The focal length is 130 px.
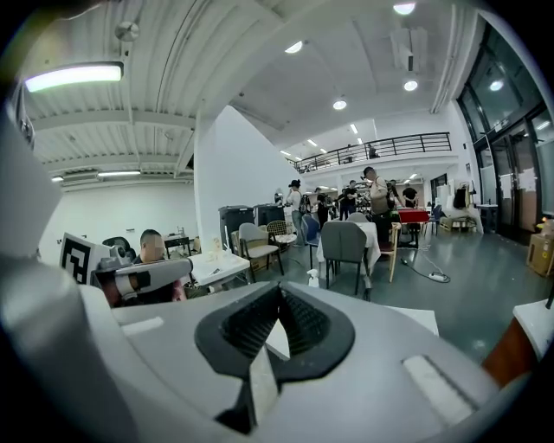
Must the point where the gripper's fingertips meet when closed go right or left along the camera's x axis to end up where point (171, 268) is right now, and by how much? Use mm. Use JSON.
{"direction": "left", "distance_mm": 140}

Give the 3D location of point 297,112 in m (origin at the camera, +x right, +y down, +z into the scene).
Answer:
(0.840, -5.014, 5.253)

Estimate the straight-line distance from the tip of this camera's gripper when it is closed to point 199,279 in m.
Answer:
1.071

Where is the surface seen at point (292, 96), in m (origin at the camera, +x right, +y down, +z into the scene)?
(0.509, -5.008, 4.237)

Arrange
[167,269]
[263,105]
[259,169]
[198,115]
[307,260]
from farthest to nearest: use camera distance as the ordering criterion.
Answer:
[263,105], [259,169], [307,260], [198,115], [167,269]

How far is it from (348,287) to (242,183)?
2.653 metres

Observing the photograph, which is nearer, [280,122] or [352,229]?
[352,229]

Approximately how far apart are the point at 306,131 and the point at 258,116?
258.6cm

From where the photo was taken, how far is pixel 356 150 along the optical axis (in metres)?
5.274

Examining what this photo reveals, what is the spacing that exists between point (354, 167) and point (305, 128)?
10.670 ft

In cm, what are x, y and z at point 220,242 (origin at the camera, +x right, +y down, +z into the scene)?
(-74.0, 32.1, 151.6)

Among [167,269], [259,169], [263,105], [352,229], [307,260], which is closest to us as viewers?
[167,269]

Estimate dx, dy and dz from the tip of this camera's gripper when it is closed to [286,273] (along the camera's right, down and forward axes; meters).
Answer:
(0.099, 0.786, 1.715)

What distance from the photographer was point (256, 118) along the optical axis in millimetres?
5518

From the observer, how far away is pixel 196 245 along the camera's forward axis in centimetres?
257.3

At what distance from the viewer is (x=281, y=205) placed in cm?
276.6

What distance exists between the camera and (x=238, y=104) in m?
4.395

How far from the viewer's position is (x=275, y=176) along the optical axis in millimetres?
3689

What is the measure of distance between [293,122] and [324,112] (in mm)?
1678

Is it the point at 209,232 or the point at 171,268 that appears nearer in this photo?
the point at 171,268

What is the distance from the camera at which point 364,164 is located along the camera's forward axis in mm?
4762

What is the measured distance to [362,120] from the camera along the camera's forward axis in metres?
4.451

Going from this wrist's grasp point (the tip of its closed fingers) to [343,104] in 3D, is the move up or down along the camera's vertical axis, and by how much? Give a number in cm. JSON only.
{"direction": "up", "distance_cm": 434.9}

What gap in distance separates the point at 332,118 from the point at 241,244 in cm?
681.8

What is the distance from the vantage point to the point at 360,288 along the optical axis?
1.251m

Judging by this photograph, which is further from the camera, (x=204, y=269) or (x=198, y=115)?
(x=198, y=115)

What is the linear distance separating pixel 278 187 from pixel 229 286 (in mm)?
2912
